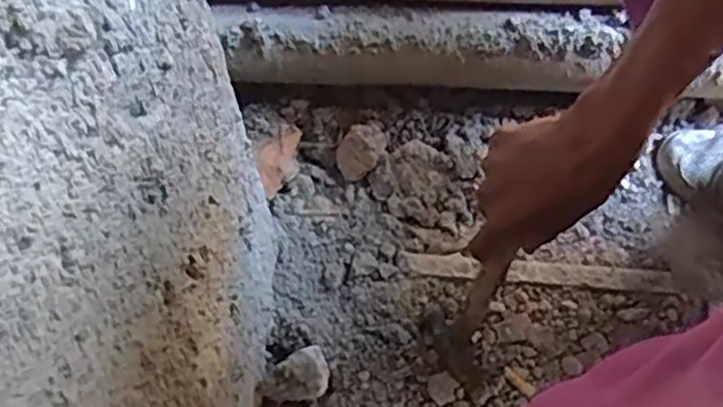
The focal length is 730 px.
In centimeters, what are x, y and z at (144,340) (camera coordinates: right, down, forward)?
(-11.3, 7.1, 37.7)

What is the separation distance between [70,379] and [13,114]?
0.11m

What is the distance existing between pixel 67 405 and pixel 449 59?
1.975 ft

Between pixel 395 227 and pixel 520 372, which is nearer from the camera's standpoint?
pixel 520 372

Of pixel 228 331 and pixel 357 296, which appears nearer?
pixel 228 331

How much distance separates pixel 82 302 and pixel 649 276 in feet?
2.00

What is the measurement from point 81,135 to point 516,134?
1.001ft

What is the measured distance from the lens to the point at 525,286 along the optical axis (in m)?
0.75

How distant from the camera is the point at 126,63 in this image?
334mm

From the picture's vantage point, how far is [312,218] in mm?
799

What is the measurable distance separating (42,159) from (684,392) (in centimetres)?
31.3

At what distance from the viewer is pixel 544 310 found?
734mm

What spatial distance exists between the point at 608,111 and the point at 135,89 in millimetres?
288

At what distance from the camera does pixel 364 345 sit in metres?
0.71

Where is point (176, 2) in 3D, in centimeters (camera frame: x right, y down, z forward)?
(-10.7, -11.6, 42.0)

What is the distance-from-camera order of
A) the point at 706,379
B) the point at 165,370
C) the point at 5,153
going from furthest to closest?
the point at 165,370
the point at 706,379
the point at 5,153

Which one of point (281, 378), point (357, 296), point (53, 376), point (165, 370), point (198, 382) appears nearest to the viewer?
point (53, 376)

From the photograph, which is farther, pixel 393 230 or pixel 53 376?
pixel 393 230

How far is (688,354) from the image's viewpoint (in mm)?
396

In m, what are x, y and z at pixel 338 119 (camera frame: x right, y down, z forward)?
(-0.028, -0.100, 0.865)

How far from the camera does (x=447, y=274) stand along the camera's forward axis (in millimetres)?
755

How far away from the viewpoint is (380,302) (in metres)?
0.73

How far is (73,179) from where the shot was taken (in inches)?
11.52
